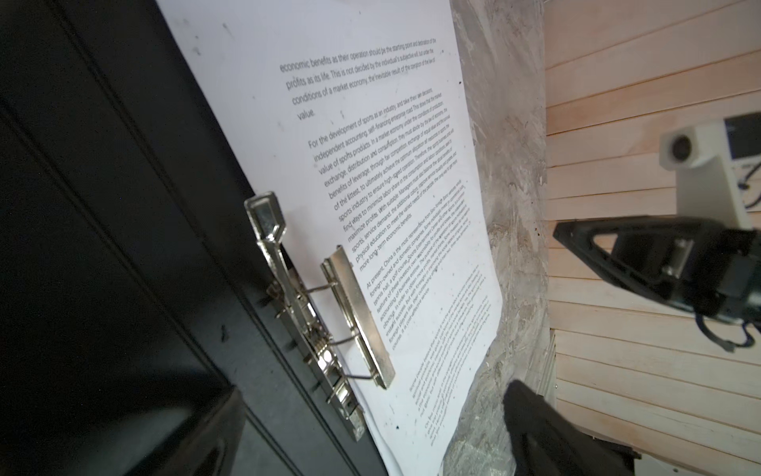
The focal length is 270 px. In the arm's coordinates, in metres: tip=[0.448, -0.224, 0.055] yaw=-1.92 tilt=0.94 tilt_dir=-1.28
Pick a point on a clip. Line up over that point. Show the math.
Clip: at (356, 317)
Going straight down, the gripper lands at: (307, 368)
Error right in the image ≈ 0.004 m
Error up in the image ≈ 0.024 m
Image right, in the arm's axes = (cos(yaw), sin(yaw)) = (cos(-1.92), sin(-1.92)) = (-0.342, -0.940)
Image up, in the arm's axes = (-sin(yaw), cos(yaw)) = (0.940, -0.342)
Move = error right · image right + error up · image up = 0.004 · (-0.342, -0.940) + 0.024 · (0.940, -0.342) = (0.021, -0.012) m
New position = tip + move = (0.448, -0.224) + (0.021, -0.012) = (0.469, -0.236) m
Length of the move = √(0.021² + (-0.012)²) = 0.024 m
Already lined up (within 0.02 m)? 0.024 ≥ 0.02, so no
